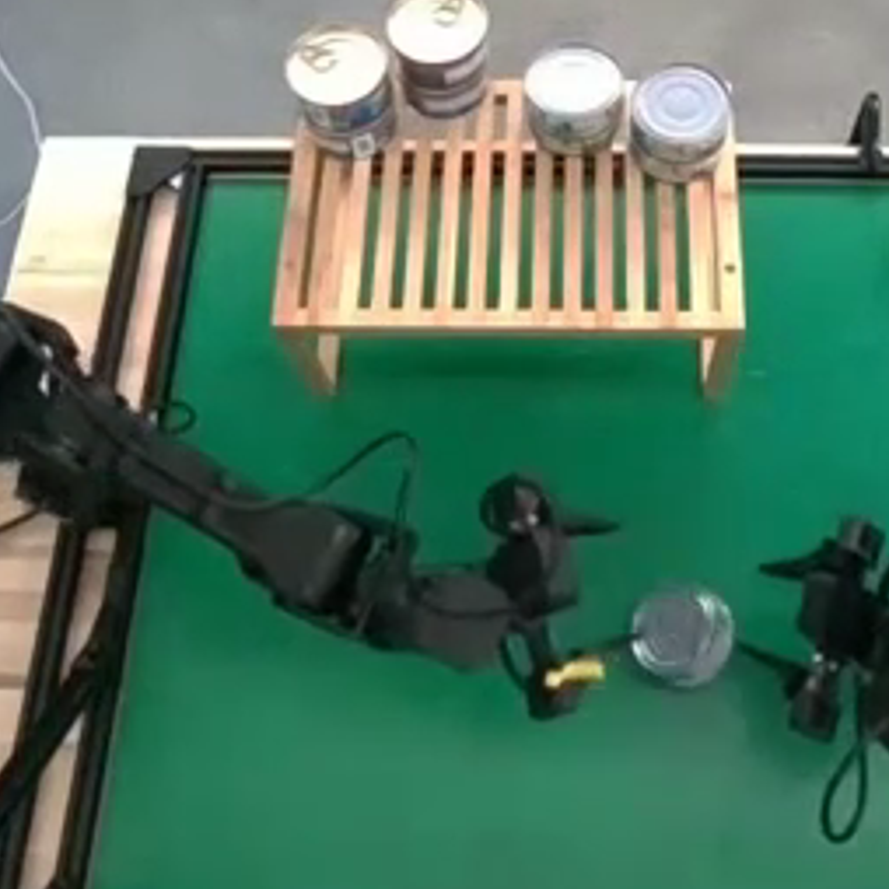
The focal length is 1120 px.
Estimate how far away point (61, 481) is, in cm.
87.7
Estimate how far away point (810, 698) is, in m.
0.86
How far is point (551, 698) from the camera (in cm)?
78.1
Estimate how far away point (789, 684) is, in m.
0.89
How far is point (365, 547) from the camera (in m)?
0.76
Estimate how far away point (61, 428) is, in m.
0.66
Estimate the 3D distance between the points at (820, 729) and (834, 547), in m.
0.14
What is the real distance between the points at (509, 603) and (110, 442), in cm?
28.3
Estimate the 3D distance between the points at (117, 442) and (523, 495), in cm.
29.0
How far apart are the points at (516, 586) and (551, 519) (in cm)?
8.3
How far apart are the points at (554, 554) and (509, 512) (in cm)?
8.3
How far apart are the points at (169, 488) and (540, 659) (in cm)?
29.2
